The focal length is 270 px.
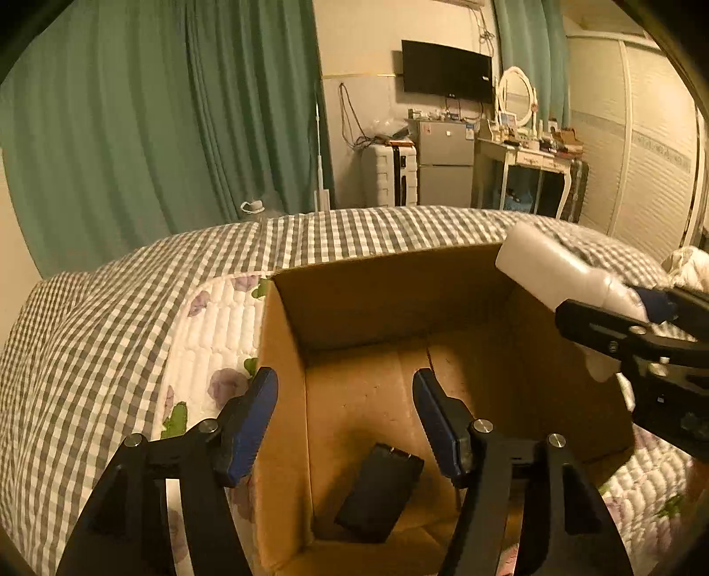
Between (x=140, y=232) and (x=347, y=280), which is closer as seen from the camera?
(x=347, y=280)

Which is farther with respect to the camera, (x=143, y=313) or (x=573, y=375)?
(x=143, y=313)

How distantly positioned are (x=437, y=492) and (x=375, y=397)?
4.02 inches

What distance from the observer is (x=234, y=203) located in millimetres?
1956

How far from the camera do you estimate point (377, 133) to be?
1520mm

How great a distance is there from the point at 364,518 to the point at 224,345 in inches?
8.25

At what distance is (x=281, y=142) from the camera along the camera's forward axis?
173.1 cm

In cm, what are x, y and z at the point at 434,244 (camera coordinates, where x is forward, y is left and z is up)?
(37.5, -13.2, 8.6)

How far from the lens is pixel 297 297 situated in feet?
0.663

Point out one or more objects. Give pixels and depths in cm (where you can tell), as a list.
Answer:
- open cardboard box (283,399)
- small fridge (443,164): 151.8 cm
- suitcase (390,175): 152.5 cm
- dressing table (527,164): 141.7 cm

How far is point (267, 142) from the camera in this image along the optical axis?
5.671 ft

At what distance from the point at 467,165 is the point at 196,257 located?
179.3cm

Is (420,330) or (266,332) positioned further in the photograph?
(420,330)

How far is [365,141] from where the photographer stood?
1.692 meters

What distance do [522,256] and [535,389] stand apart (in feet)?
0.513

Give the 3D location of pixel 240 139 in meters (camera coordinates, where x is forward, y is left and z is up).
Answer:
(1.669, 0.774, 1.228)

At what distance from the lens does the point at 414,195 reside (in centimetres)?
162.5

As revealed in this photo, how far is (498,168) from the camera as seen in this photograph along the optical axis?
5.219 feet
